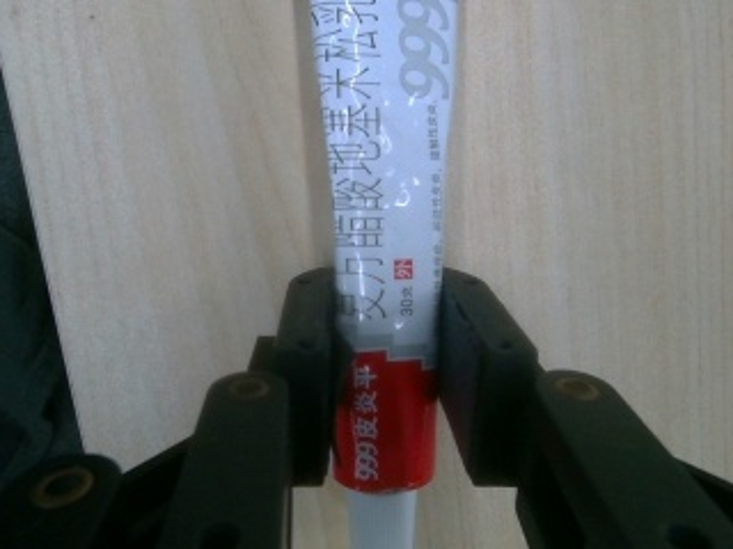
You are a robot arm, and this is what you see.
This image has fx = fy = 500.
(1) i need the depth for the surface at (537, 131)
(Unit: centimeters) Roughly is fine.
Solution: about 11 centimeters
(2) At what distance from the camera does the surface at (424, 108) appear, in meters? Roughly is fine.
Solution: about 0.08 meters
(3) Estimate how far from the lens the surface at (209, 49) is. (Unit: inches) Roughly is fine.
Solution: about 4 inches
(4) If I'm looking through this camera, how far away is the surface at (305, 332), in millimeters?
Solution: about 76 millimeters
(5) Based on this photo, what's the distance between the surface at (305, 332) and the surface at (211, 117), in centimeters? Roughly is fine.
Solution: about 6 centimeters
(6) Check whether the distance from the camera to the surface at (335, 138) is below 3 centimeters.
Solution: no
